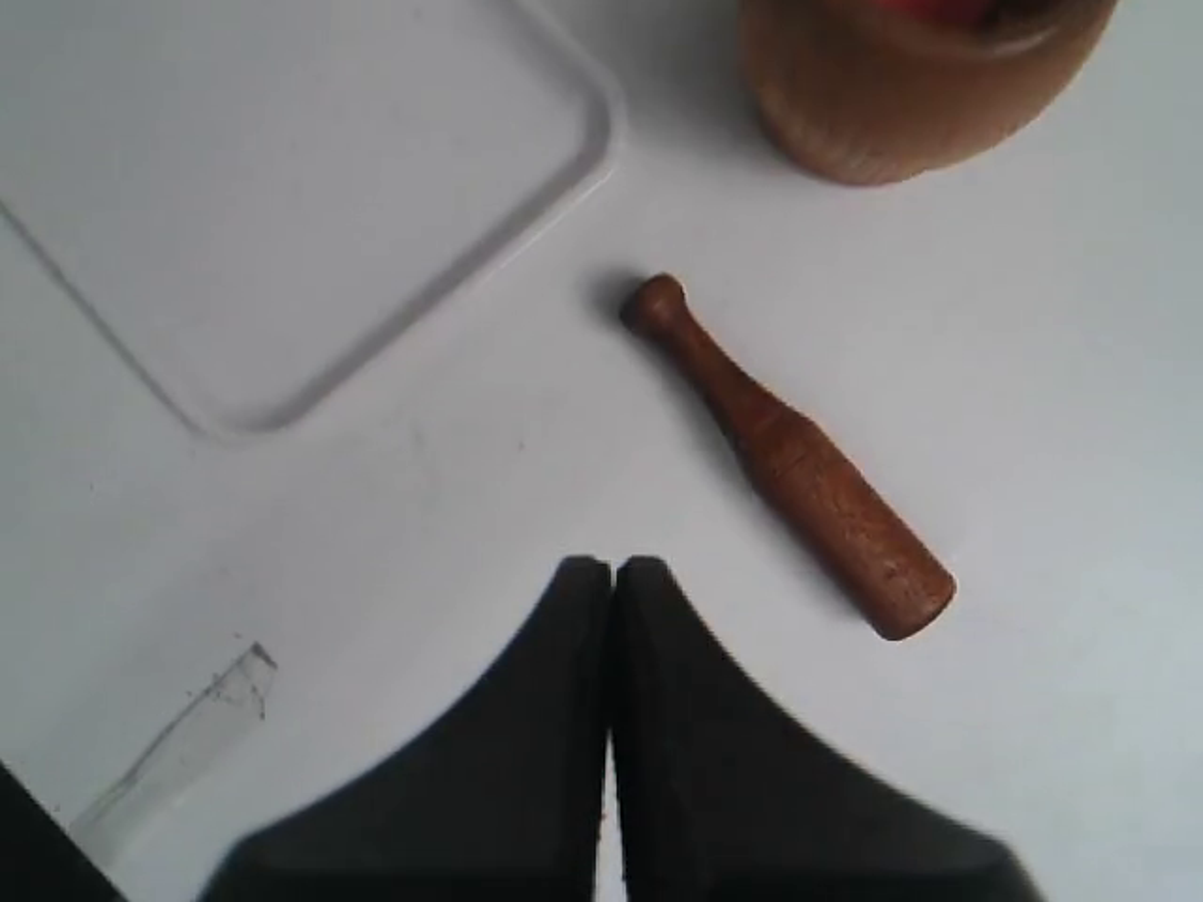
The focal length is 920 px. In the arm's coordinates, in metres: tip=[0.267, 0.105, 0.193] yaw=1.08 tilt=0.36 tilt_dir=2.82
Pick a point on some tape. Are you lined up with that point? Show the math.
Tape: at (179, 748)
Going straight down, the gripper lands at: (630, 512)
Error right in the image: about -0.156 m
Error up in the image: about -0.086 m
Image right, in the arm's axes = (cos(yaw), sin(yaw)) = (cos(1.08), sin(1.08)) = (0.471, 0.882)
Image up, in the arm's axes = (-sin(yaw), cos(yaw)) = (-0.882, 0.471)
Move = error right * image right + error up * image up = -0.156 * (0.471, 0.882) + (-0.086) * (-0.882, 0.471) = (0.002, -0.178) m
Target = tip + move = (0.267, 0.105) + (0.002, -0.178) = (0.269, -0.073) m
Distance to move = sqrt(0.002^2 + (-0.178)^2) = 0.178 m
Lined up (within 0.02 m)? 0.178 >= 0.02, so no
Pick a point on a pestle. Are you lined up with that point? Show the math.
Pestle: at (790, 457)
Going straight down, the gripper lands at: (630, 512)
Error right in the image: about 0.051 m
Error up in the image: about 0.022 m
Image right, in the arm's axes = (cos(yaw), sin(yaw)) = (cos(1.08), sin(1.08)) = (0.471, 0.882)
Image up, in the arm's axes = (-sin(yaw), cos(yaw)) = (-0.882, 0.471)
Move = error right * image right + error up * image up = 0.051 * (0.471, 0.882) + 0.022 * (-0.882, 0.471) = (0.005, 0.055) m
Target = tip + move = (0.267, 0.105) + (0.005, 0.055) = (0.272, 0.160) m
Distance to move = sqrt(0.005^2 + 0.055^2) = 0.055 m
Lined up (within 0.02 m)? 0.055 >= 0.02, so no
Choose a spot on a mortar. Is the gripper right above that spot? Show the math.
Mortar: at (916, 85)
Going straight down, the gripper lands at: (630, 512)
Error right in the image: about 0.070 m
Error up in the image: about 0.119 m
Image right, in the arm's axes = (cos(yaw), sin(yaw)) = (cos(1.08), sin(1.08)) = (0.471, 0.882)
Image up, in the arm's axes = (-sin(yaw), cos(yaw)) = (-0.882, 0.471)
Move = error right * image right + error up * image up = 0.070 * (0.471, 0.882) + 0.119 * (-0.882, 0.471) = (-0.072, 0.118) m
Target = tip + move = (0.267, 0.105) + (-0.072, 0.118) = (0.195, 0.223) m
Distance to move = sqrt((-0.072)^2 + 0.118^2) = 0.138 m
Lined up (within 0.02 m)? 0.138 >= 0.02, so no
